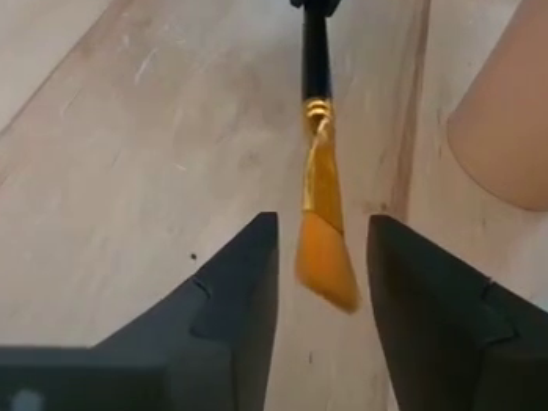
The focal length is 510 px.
The depth of point (270,389) is 137 millimeters.
The distance between the camera and point (222,184) comes out to 171 millimeters.
The depth at point (82,126) is 172 millimeters.
